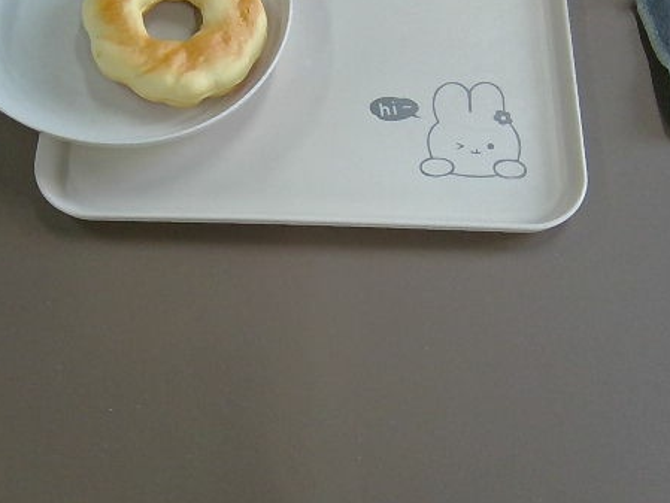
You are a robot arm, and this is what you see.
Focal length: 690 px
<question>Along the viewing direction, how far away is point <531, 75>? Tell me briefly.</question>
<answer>Looks like 0.425 m.</answer>
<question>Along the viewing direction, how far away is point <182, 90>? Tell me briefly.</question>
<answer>Looks like 0.379 m.</answer>
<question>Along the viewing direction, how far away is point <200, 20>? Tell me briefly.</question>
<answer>Looks like 0.413 m.</answer>
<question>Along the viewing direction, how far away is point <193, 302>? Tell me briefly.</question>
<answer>Looks like 0.367 m.</answer>
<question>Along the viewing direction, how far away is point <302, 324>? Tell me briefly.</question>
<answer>Looks like 0.367 m.</answer>
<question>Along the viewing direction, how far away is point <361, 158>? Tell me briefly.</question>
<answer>Looks like 0.400 m.</answer>
